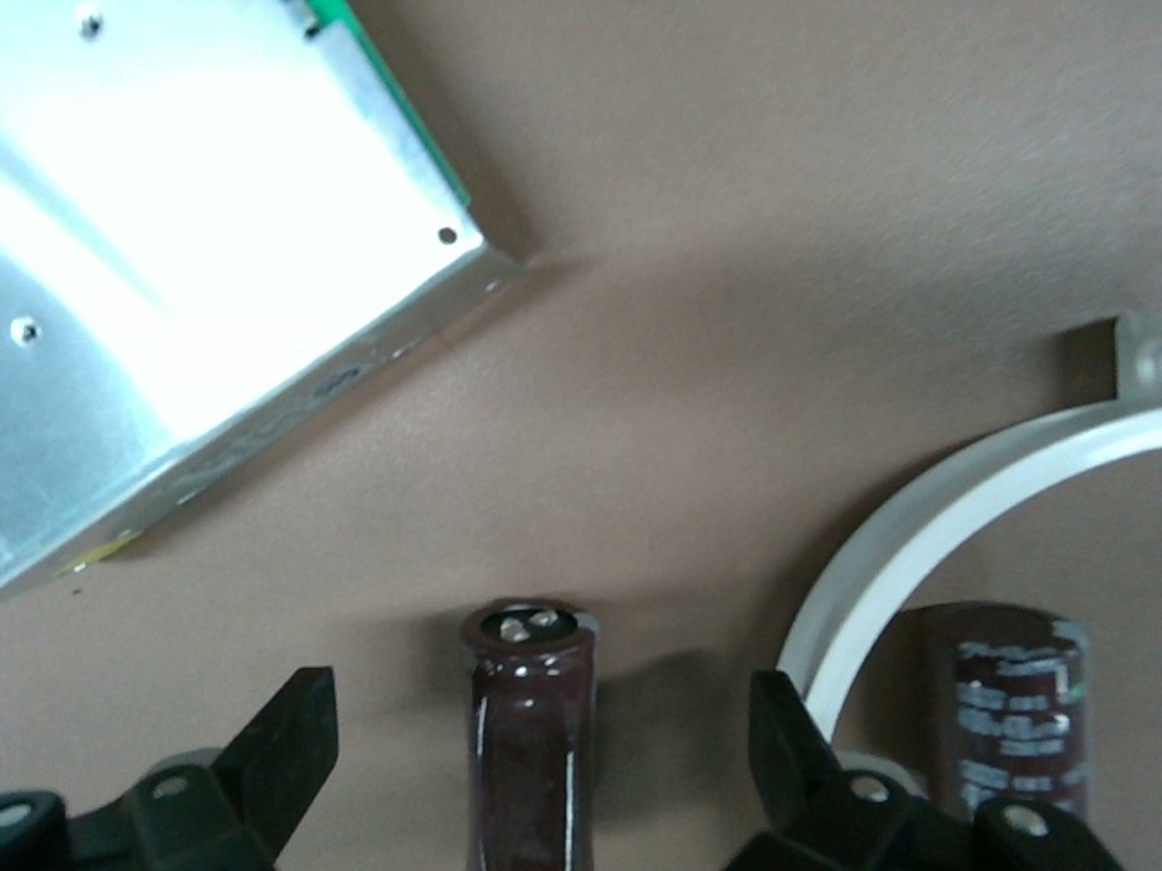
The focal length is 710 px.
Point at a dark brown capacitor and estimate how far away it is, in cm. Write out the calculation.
Position in the image: (531, 744)
Edge pixels: (469, 734), (592, 734)
Span in pixels = 592 - 469 = 123 px
True span ≈ 2.6 cm
Depth = focal length * true span / span in pixels = 710 * 2.6 / 123 = 15.0 cm
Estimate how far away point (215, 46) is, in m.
0.12
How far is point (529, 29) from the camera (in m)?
0.15
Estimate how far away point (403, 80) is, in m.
0.15
